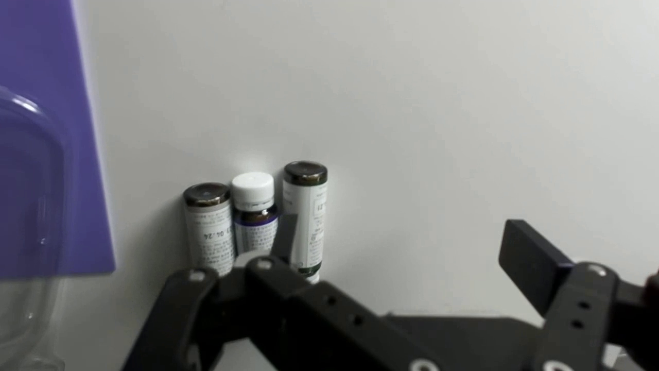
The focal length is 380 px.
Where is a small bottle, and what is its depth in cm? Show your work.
Position in the image: (253, 184)
Edges: (250, 173), (259, 249)
Size in the image = √((259 − 250)² + (249 − 173)²) = 77 px
Physical size ≈ 4.1 cm
Depth = focal length × physical size ÷ size in the image = 380 × 4.1 ÷ 77 = 20.2 cm
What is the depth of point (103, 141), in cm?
18.5
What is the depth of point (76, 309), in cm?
21.8
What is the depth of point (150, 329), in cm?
8.7
